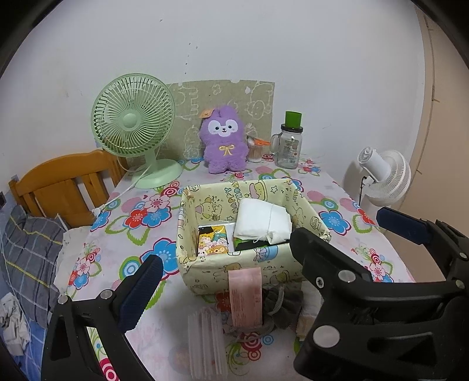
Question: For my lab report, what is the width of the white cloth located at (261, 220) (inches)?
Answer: Maybe 3.5 in.

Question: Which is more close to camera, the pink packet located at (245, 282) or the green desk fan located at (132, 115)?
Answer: The closer one is the pink packet.

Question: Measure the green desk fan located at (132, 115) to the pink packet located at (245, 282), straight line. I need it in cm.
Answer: Approximately 38.9 cm.

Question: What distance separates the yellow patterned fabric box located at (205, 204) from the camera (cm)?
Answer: About 31.5 cm.

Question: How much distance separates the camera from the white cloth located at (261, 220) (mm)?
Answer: The white cloth located at (261, 220) sits about 280 mm away.

